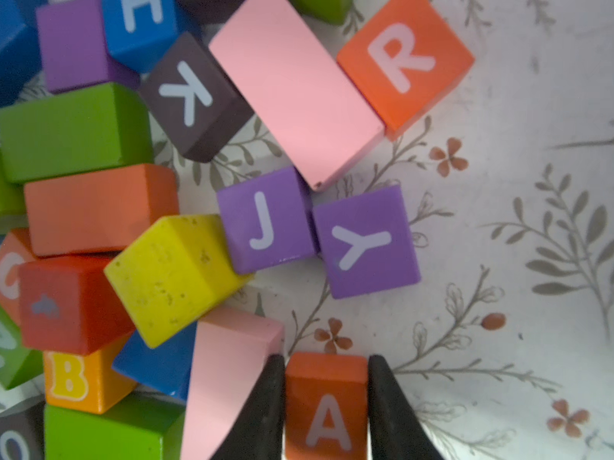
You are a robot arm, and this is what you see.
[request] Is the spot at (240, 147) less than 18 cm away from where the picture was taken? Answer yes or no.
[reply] Yes.
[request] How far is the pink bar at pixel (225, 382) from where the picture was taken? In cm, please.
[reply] ~9.7 cm.
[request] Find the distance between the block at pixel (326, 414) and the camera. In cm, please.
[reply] ~8.5 cm.
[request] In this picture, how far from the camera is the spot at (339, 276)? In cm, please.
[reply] ~8.6 cm.
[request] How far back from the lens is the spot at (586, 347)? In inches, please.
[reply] ~3.2 in.
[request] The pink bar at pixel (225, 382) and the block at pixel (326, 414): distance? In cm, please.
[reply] ~3.8 cm.
